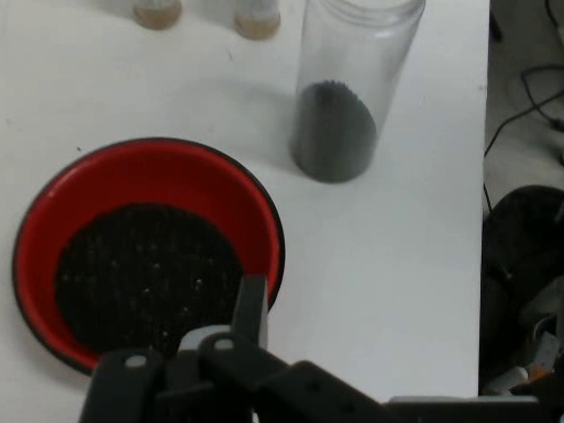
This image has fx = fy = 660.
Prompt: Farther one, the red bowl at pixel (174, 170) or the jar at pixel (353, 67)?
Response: the red bowl

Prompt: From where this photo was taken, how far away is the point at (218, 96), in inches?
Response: 20 in

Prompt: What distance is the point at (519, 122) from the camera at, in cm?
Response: 117 cm

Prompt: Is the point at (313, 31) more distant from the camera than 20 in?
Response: no

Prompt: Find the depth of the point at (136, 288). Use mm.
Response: 413 mm

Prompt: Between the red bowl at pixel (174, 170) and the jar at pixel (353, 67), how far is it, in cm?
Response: 14 cm

